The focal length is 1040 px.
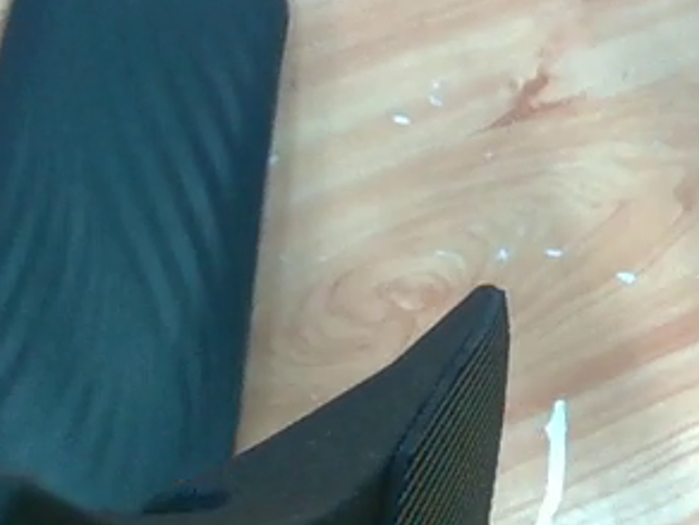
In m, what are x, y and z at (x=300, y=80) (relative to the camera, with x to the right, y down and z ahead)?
(-0.012, -0.048, 0.283)

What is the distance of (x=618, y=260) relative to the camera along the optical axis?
278mm

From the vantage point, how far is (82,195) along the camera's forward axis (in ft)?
0.753

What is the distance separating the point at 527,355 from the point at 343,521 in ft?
0.664

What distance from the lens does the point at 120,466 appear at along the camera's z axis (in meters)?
0.210

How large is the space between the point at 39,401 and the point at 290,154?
93 mm

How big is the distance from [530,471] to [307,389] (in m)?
0.059

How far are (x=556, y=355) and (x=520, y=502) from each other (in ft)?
0.125

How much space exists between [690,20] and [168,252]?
0.558 ft

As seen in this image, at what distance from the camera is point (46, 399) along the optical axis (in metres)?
0.213

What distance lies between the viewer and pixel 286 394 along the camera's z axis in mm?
264

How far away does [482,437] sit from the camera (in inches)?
4.85

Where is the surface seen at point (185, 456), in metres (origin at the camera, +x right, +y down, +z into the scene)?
(-0.030, 0.038, 0.221)

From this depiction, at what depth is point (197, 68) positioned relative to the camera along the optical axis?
9.69 inches

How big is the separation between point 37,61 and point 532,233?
0.411 ft

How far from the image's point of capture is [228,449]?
9.03 inches

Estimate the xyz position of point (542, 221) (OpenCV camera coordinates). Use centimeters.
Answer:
(5.2, -1.1, 27.9)

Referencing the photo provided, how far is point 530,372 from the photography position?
26.9 centimetres
